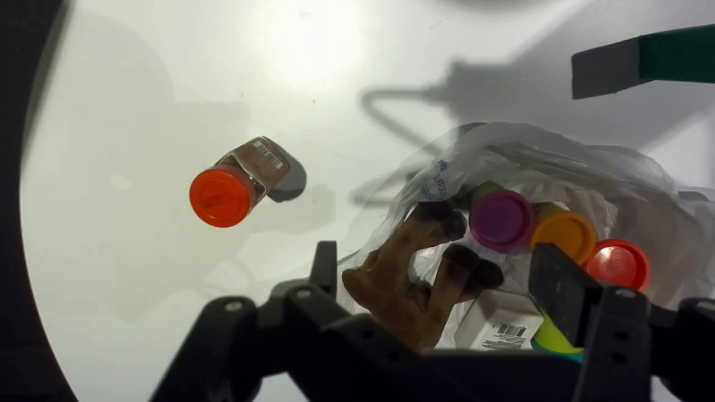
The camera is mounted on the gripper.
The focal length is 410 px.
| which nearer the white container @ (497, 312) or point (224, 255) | The white container @ (497, 312) |
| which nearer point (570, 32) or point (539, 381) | Point (539, 381) |
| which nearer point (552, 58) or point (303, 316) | Point (303, 316) |
